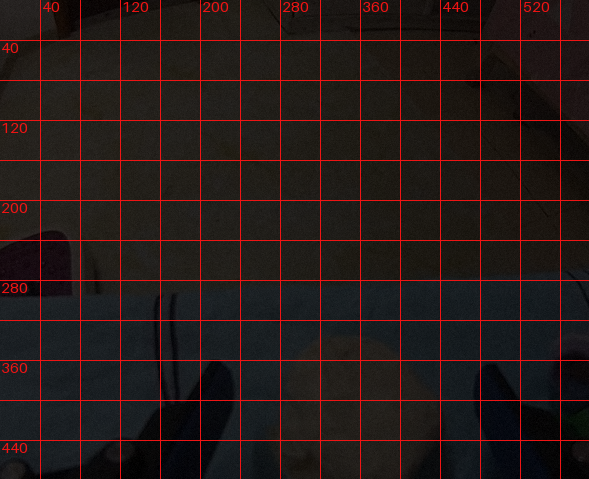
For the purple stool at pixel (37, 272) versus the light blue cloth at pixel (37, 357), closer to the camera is the light blue cloth.
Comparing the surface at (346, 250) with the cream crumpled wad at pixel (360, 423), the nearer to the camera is the cream crumpled wad at pixel (360, 423).
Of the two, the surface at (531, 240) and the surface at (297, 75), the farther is the surface at (297, 75).
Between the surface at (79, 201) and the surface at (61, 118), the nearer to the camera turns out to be the surface at (79, 201).
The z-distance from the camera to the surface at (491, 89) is 65.2 inches.
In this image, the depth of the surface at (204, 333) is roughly 6.1 inches.
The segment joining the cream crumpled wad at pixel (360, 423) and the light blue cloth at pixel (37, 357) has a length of 5.3 inches.
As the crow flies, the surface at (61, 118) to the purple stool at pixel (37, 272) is 32.7 inches.
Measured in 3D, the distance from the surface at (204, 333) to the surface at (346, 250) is 37.8 inches.
